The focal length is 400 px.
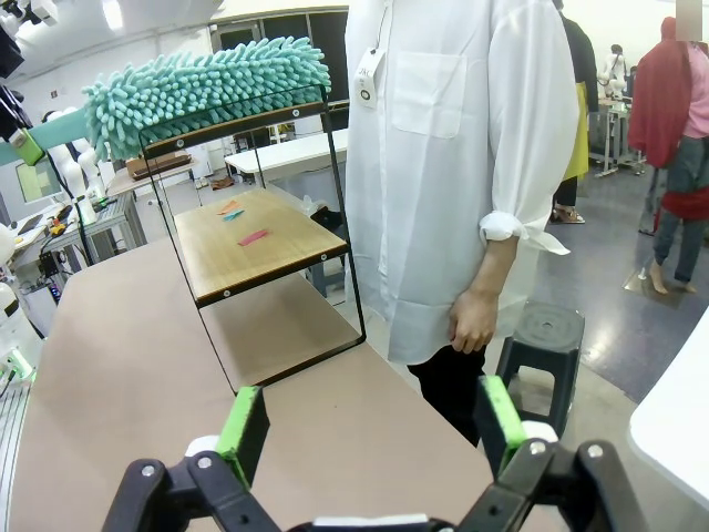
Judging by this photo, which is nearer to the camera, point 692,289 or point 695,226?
point 695,226

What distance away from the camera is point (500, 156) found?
0.553 metres

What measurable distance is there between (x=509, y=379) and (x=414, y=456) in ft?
3.287

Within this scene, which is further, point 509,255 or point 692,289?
point 692,289

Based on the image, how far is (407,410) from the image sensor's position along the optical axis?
1.504 feet

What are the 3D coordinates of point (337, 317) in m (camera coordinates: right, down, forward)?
(-0.028, 0.069, 0.655)

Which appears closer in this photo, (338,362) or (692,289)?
(338,362)

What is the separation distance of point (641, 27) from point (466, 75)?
5002 millimetres

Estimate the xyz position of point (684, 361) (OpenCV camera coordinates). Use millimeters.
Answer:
(465, 121, 413)

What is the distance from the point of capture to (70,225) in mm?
2110

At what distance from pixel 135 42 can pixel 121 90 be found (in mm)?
6182

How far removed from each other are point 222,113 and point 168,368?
0.410 metres

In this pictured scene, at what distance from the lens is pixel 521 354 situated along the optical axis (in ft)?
3.910

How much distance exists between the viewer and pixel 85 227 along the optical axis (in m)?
2.028

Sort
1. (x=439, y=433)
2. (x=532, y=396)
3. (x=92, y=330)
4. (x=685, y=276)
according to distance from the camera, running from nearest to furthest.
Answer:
(x=439, y=433) → (x=92, y=330) → (x=532, y=396) → (x=685, y=276)

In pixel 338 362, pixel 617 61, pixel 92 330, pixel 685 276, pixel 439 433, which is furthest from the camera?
pixel 617 61

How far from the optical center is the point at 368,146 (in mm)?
744

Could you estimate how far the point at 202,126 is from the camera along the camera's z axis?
37.8 cm

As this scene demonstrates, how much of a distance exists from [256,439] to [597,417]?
1.514 metres

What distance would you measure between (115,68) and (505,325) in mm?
6293

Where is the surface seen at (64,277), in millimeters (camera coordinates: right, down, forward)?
(-1935, 10, 2166)

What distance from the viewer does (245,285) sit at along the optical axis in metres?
0.462

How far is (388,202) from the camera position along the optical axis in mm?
707
